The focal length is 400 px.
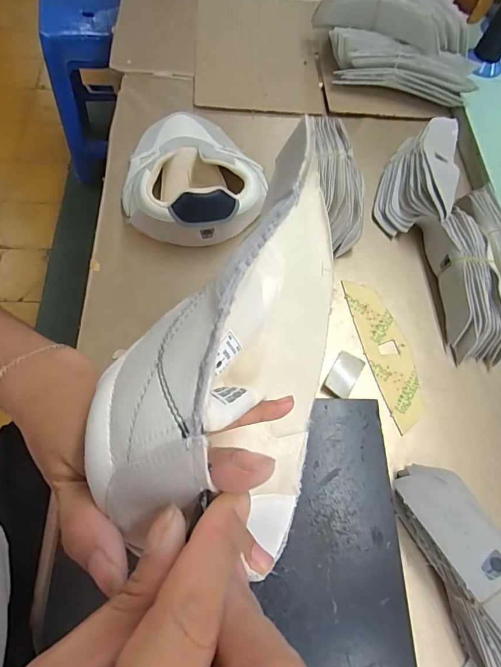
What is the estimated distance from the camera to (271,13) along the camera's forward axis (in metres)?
0.713

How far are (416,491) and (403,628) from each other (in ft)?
0.365

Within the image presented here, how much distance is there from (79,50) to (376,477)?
128.9 cm

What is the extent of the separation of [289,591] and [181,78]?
707 millimetres

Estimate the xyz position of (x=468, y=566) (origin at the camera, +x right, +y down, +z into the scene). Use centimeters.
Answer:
(18.3, 19.5, 32.9)

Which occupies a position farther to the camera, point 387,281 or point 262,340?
point 387,281

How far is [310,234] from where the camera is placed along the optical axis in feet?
0.912

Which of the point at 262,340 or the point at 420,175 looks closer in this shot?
the point at 262,340

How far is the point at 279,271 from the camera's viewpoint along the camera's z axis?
26.4cm

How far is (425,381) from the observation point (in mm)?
455

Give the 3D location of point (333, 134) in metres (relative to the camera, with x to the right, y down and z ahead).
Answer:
(0.110, -0.265, 0.533)

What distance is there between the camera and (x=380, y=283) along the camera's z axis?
0.503 metres

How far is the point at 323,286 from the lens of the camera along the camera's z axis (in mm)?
290

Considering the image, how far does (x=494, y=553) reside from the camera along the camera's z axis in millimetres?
332

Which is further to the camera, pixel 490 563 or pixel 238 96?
pixel 238 96

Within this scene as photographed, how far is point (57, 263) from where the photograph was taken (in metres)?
1.295

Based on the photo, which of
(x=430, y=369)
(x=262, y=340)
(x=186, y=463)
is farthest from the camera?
(x=430, y=369)

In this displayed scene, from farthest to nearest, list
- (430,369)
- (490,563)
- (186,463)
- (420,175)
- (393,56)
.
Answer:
(393,56)
(420,175)
(430,369)
(490,563)
(186,463)

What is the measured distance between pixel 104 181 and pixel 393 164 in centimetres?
40.5

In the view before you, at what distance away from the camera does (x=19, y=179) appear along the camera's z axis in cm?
143.5

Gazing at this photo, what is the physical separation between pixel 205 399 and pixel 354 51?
2.224ft

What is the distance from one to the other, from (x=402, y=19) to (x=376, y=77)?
79 millimetres

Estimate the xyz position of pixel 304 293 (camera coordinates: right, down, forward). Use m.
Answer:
(0.039, -0.029, 0.287)
